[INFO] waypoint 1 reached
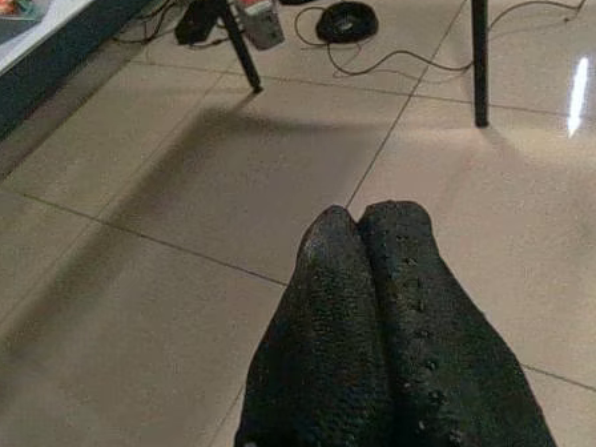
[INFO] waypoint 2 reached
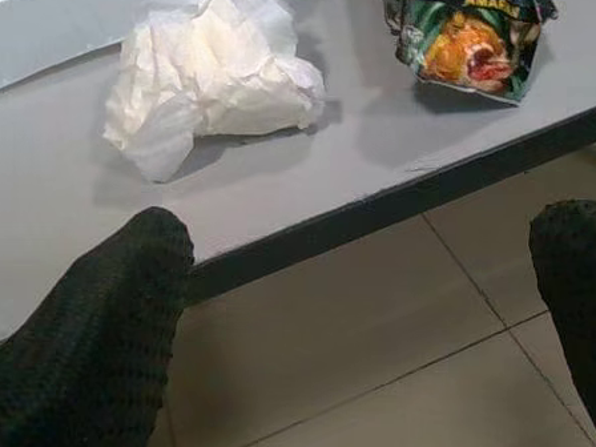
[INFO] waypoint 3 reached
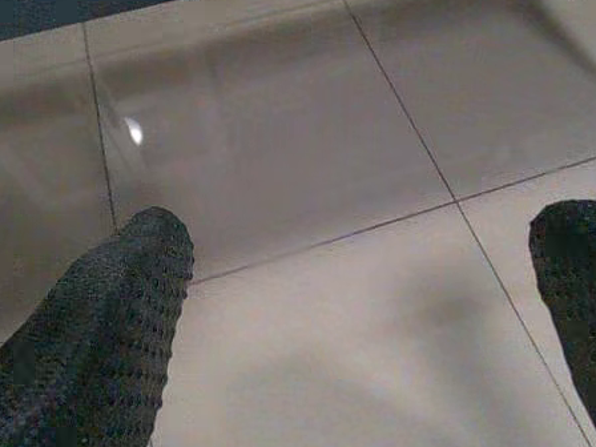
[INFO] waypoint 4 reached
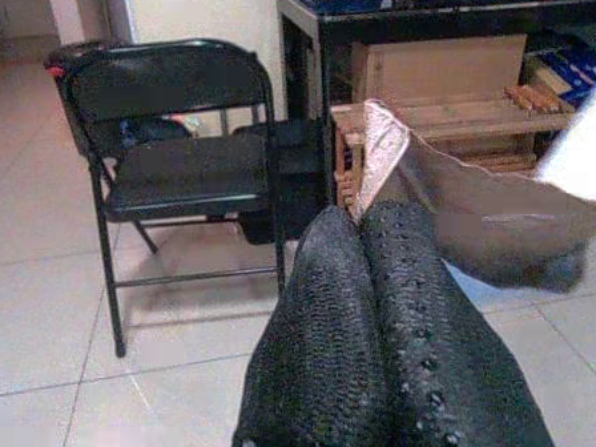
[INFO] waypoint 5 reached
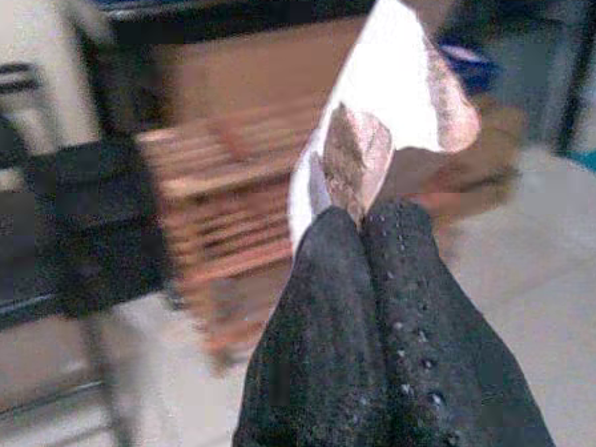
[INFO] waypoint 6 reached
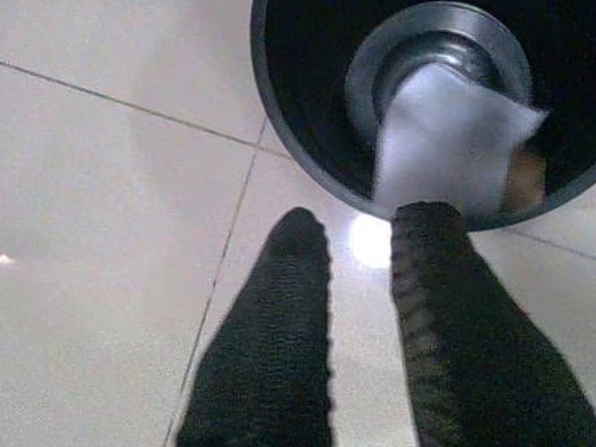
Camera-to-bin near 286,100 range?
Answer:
About 38.9 cm from the camera.
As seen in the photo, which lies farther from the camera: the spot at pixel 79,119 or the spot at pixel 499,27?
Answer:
The spot at pixel 79,119, it's more distant.
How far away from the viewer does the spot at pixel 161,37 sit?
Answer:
That's 59.6 cm.
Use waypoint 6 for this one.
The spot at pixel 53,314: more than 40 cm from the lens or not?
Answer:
yep
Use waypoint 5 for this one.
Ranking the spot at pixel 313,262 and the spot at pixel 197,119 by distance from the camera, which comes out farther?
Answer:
The farther one is the spot at pixel 197,119.
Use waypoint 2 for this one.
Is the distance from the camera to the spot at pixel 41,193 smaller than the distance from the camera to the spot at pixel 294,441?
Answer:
yep
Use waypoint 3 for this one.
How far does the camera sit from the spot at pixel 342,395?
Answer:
Around 76.5 cm.
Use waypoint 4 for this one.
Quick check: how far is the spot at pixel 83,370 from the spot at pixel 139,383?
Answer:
14.4 cm or so.
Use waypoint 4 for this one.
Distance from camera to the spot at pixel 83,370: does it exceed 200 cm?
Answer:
nope
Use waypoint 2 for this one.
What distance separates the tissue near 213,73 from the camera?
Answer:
Around 16.9 cm.
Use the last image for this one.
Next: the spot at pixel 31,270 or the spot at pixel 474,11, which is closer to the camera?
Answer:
The nearer one is the spot at pixel 474,11.
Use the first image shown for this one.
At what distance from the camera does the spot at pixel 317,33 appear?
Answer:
Approximately 140.7 cm.
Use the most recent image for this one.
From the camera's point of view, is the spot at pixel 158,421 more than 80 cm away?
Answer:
nope
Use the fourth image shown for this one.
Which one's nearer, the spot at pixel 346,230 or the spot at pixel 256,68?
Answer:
The spot at pixel 346,230 is in front.
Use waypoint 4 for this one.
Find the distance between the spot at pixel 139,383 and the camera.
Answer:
Roughly 118.6 cm.
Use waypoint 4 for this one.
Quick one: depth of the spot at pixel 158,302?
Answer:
Around 139.9 cm.
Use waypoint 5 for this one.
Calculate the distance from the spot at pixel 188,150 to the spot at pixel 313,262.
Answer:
Approximately 90.8 cm.
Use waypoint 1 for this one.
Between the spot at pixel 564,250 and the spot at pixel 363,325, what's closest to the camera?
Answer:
The spot at pixel 363,325 is closer to the camera.
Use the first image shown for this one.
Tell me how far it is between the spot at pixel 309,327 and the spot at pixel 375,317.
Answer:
They're about 0.8 cm apart.
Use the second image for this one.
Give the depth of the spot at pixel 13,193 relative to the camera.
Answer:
I'd estimate 19.2 cm.
